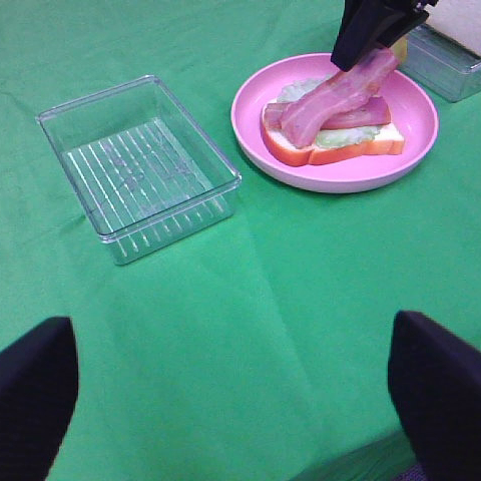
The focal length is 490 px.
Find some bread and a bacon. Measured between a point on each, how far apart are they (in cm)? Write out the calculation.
Bread: pixel (470, 22), depth ≈ 61.3 cm
Bacon: pixel (348, 90), depth ≈ 48.6 cm
Offset across the image ≈ 21.3 cm
Depth offset = 61.3 − 48.6 = 12.7 cm
Total distance = √(offset across the image² + depth offset²) = √(21.3² + 12.7²) = 24.8 cm
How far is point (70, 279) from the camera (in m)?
0.427
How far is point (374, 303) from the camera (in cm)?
40.4
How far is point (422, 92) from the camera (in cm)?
53.2
